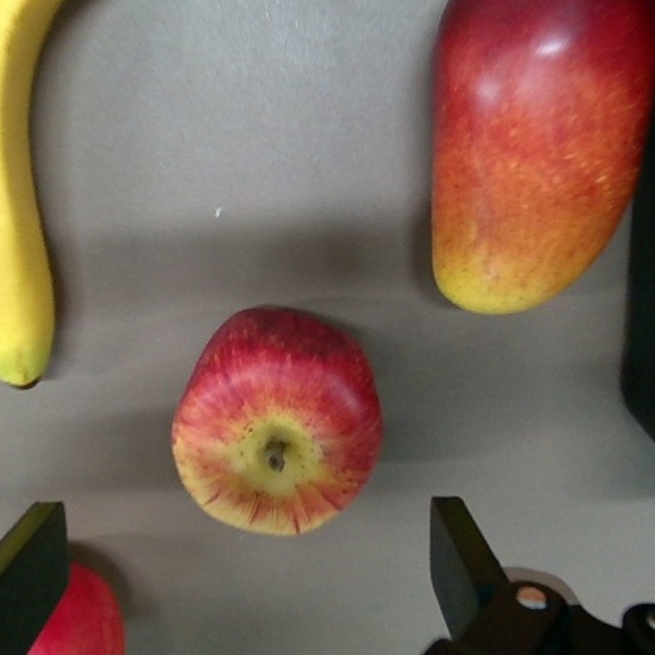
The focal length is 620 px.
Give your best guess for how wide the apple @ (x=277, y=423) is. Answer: 0.062 meters
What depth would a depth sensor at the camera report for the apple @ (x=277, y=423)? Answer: 0.183 meters
